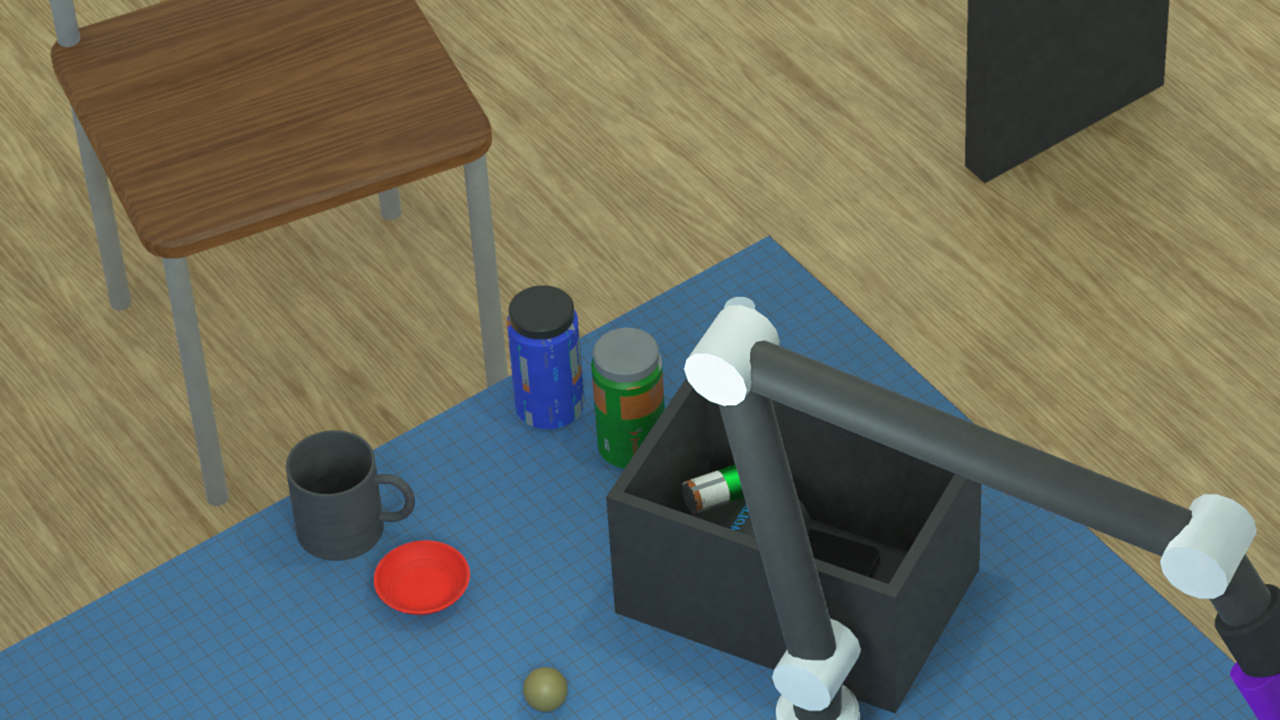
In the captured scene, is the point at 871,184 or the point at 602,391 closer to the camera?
the point at 602,391

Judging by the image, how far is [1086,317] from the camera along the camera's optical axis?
516.2 centimetres

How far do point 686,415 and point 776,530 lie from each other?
0.33 metres

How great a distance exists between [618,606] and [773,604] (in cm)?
19.0

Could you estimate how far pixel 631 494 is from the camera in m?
3.83

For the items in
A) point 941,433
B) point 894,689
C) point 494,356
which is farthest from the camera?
point 494,356

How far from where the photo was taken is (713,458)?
13.142 feet

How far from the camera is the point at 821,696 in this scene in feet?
12.20

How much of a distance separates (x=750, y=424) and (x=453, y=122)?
1.36m

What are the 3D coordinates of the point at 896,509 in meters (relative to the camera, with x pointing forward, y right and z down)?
(3.925, 0.250, 0.146)

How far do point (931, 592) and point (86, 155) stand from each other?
5.394 feet

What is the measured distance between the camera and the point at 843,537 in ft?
13.06

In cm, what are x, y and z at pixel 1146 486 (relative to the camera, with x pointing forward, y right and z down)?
(495.7, 62.4, 15.6)

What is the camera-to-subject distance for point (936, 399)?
4.11 meters

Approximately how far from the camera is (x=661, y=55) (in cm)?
554.7

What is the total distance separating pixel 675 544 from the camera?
12.491 ft

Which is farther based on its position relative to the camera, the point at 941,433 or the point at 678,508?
the point at 678,508

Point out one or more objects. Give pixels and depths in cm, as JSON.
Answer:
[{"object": "bowl", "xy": [421, 577], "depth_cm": 396.8}]
